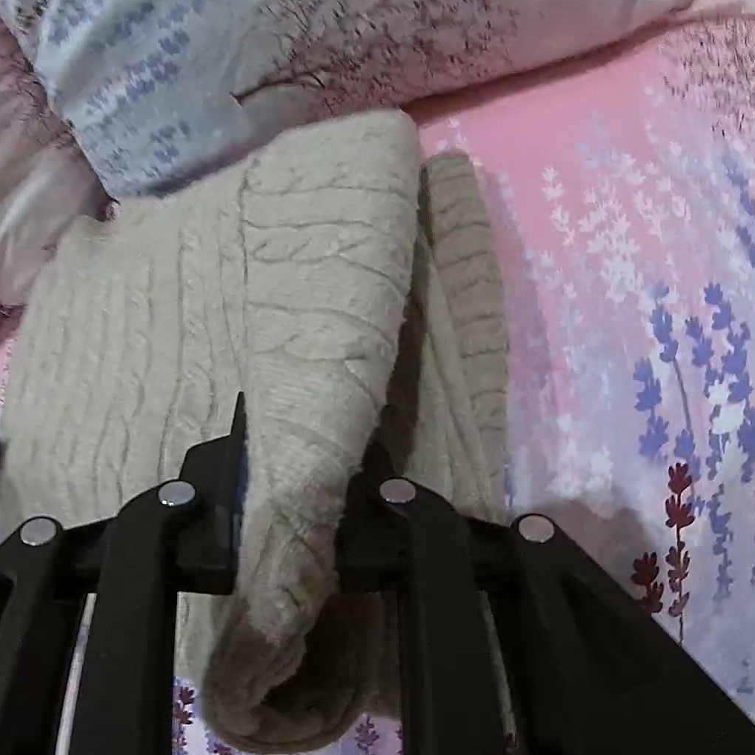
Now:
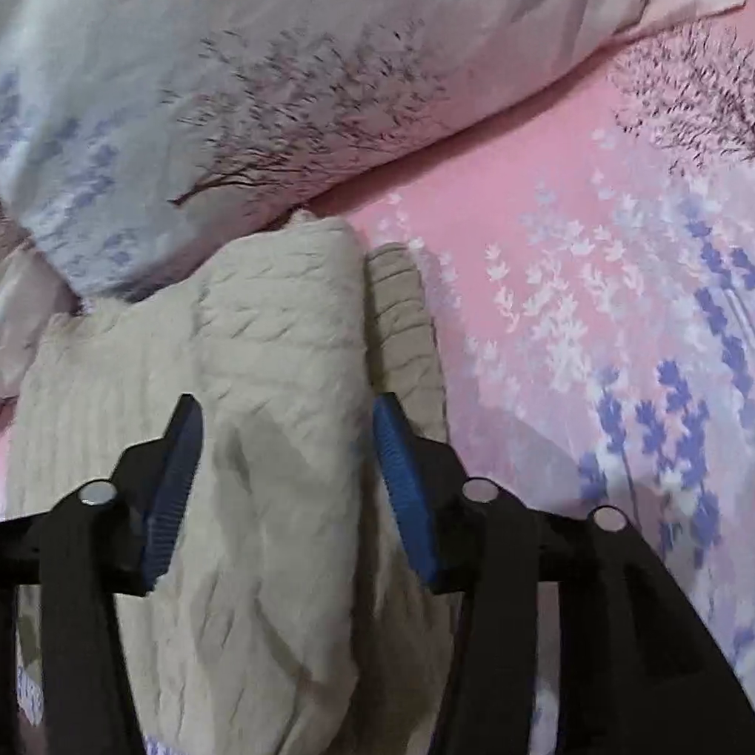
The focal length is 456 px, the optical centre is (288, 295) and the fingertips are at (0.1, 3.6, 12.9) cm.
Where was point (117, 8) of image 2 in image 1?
out of view
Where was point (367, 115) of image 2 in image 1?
[443, 36]
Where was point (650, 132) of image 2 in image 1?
[695, 96]
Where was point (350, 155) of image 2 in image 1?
[420, 73]
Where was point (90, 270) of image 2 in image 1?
[130, 166]
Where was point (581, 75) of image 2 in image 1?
[634, 43]
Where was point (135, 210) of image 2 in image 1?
[195, 101]
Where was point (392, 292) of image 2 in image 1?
[456, 191]
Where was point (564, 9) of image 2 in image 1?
out of view
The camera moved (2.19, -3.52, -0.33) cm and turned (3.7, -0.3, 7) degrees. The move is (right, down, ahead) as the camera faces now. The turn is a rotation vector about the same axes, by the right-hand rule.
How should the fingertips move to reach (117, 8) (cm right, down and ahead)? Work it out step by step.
Same point in image 1: out of view, so can't triangulate
Depth ~ 14.9 cm
Right of the camera ~ -7.0 cm
Down from the camera ~ -11.7 cm
Offset = (right, down, depth) - fingertips = (-7.0, -11.7, 14.9) - (0.1, 3.6, 12.9) = (-7.1, -15.3, 2.0) cm
Between the fingers? no
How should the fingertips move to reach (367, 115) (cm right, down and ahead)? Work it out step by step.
Same point in image 1: (443, 36)
Lens distortion: too large to triangulate
Depth ~ 17.9 cm
Right of the camera ~ 3.3 cm
Down from the camera ~ -7.6 cm
Offset = (right, down, depth) - fingertips = (3.3, -7.6, 17.9) - (0.1, 3.6, 12.9) = (3.2, -11.2, 5.0) cm
Between the fingers? no
